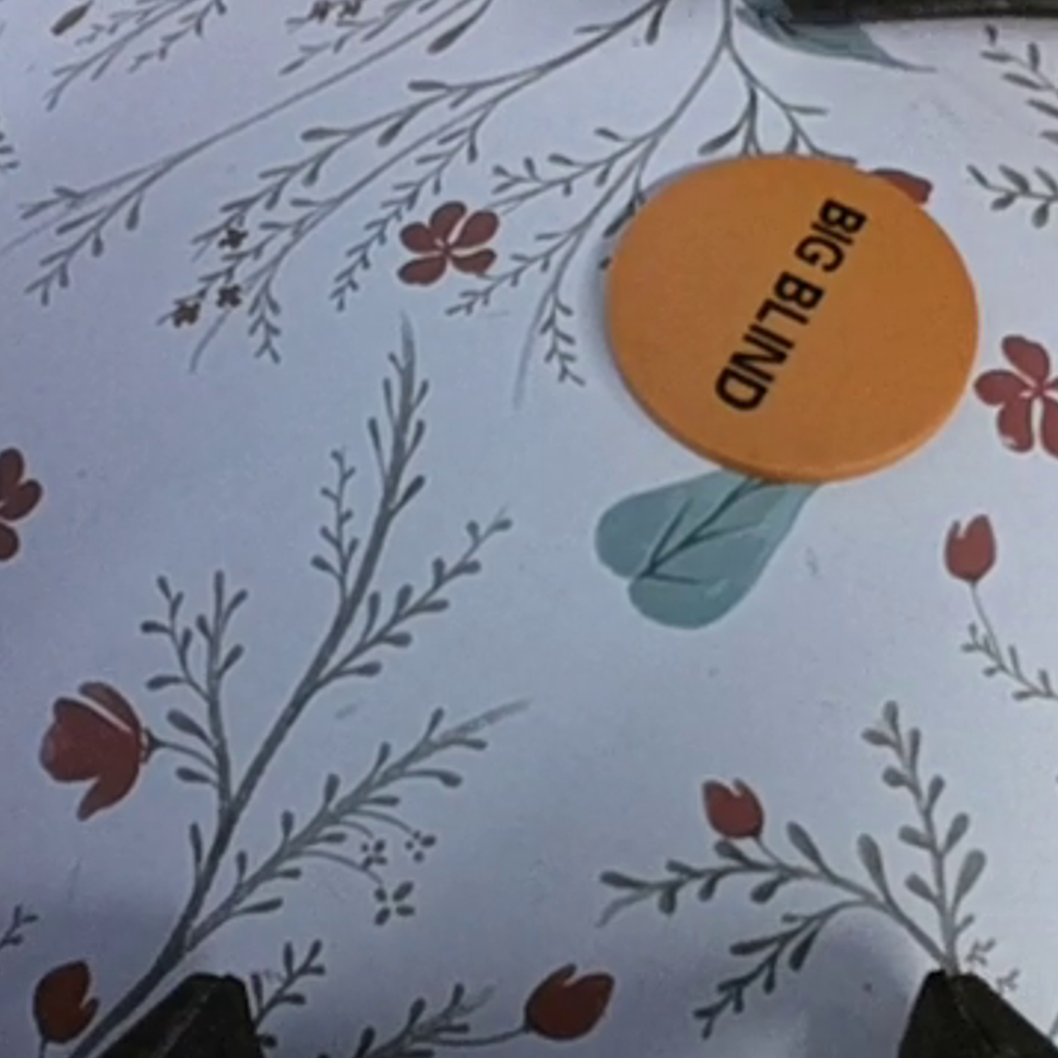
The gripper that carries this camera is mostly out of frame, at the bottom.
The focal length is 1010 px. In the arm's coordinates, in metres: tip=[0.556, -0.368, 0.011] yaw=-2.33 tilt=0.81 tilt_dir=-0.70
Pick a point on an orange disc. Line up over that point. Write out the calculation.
Orange disc: pixel (796, 323)
Going straight down, the gripper lands at: (586, 1027)
Error right in the image ~ 0.028 m
Error up in the image ~ 0.083 m
Image right, in the arm's axes = (cos(yaw), sin(yaw)) = (cos(-2.33), sin(-2.33)) = (-0.688, -0.725)
Image up, in the arm's axes = (-sin(yaw), cos(yaw)) = (0.725, -0.688)
Move = error right * image right + error up * image up = 0.028 * (-0.688, -0.725) + 0.083 * (0.725, -0.688) = (0.041, -0.077) m
Target = tip + move = (0.556, -0.368) + (0.041, -0.077) = (0.597, -0.445) m
Distance to move = sqrt(0.041**2 + (-0.077)**2) = 0.087 m
Lined up before moving (within 0.02 m)? 0.087 >= 0.02, so no
